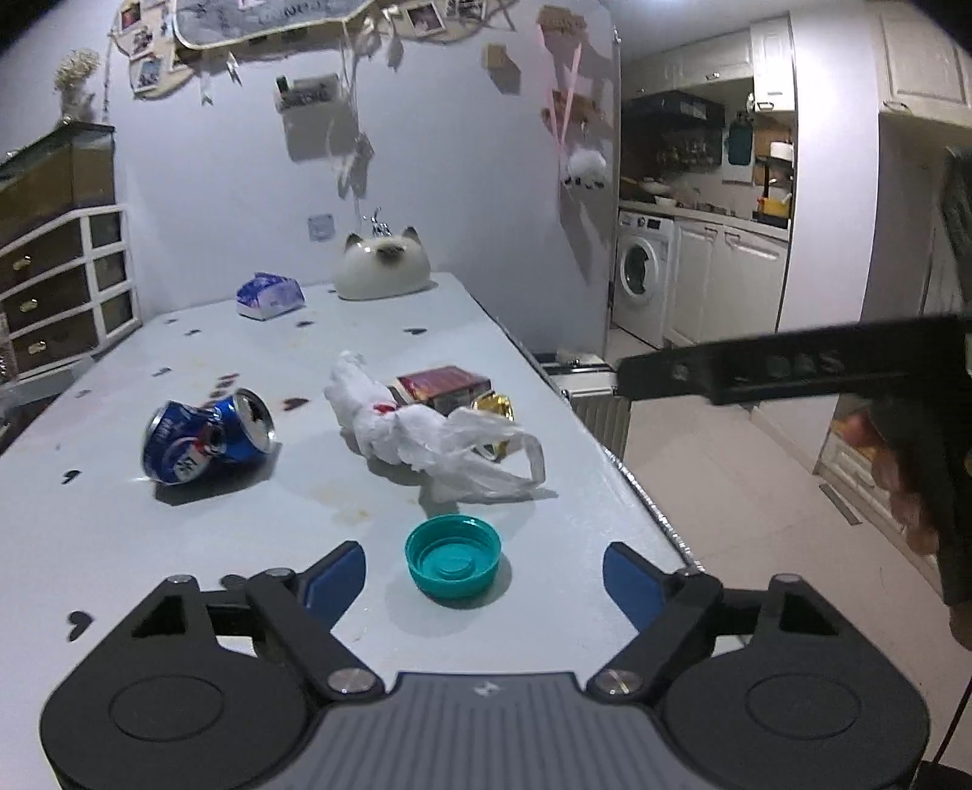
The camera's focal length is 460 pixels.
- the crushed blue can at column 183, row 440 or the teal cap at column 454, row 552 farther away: crushed blue can
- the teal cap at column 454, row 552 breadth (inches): 1.9
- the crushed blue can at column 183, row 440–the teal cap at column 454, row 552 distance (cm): 21.2
